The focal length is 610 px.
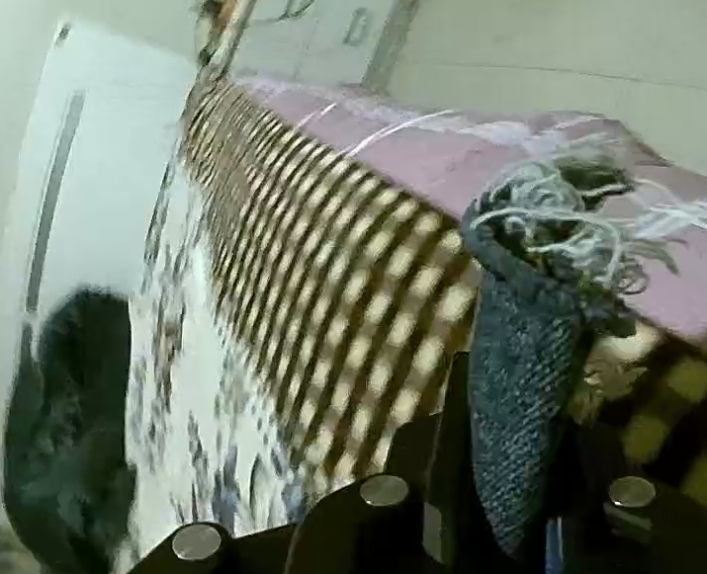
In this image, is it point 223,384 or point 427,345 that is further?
point 223,384

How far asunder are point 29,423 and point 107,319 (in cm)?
44.7

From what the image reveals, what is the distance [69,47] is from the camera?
5.850 feet

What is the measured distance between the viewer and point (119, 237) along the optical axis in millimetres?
2021

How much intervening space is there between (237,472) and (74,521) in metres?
1.195

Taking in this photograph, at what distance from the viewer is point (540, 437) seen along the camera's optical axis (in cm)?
8.1

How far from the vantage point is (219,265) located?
0.756m

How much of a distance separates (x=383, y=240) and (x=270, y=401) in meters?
0.195

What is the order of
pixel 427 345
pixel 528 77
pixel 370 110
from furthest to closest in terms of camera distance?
1. pixel 528 77
2. pixel 370 110
3. pixel 427 345

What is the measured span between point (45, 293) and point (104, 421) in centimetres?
67.9

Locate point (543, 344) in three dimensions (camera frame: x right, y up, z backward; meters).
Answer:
(0.025, -0.008, -0.080)

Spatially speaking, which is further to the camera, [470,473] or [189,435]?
[189,435]

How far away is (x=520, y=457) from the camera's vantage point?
82 millimetres

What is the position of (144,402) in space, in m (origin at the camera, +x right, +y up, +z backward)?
(-0.456, -0.251, -1.248)

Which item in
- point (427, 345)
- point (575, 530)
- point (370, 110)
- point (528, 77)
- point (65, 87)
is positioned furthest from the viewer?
point (65, 87)

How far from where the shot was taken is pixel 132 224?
2.016m

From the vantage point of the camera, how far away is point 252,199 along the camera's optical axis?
2.206 ft

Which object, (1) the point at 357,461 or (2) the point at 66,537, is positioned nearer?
(1) the point at 357,461

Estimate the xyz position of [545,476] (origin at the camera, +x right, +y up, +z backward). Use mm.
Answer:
(26, -28, -82)

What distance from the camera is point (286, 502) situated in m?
0.425

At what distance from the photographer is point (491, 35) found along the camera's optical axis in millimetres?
1293

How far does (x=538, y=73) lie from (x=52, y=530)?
1666mm

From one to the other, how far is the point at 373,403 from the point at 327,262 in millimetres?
127
